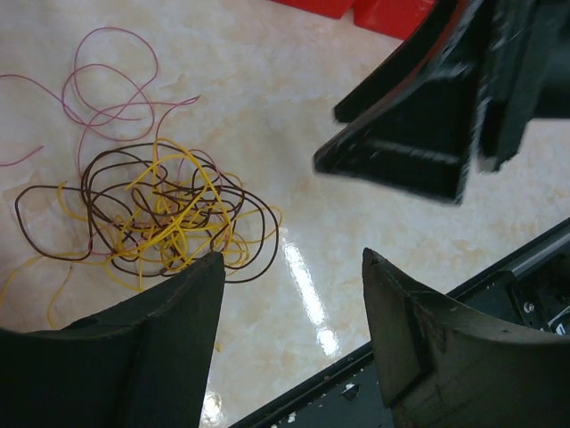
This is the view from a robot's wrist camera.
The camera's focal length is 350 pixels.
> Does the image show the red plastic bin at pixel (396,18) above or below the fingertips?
above
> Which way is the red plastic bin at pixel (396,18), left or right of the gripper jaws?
right
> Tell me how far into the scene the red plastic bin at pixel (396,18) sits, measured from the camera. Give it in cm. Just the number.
38.9
